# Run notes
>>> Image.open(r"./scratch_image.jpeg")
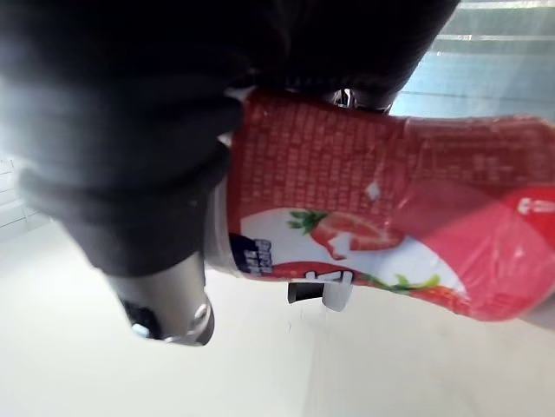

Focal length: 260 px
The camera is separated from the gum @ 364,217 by 7.3 cm.
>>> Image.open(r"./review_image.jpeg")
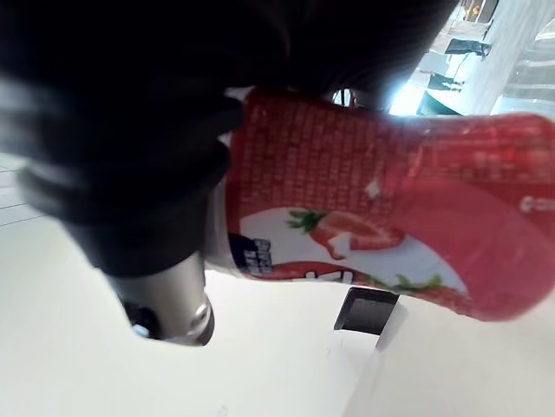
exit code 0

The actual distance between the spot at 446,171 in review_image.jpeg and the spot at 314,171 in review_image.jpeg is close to 3.3 cm.
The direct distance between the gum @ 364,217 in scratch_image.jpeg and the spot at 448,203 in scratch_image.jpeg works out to 2.1 cm.
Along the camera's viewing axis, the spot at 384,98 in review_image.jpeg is 8.6 cm out.
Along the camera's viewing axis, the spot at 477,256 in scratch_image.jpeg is 7.0 cm out.
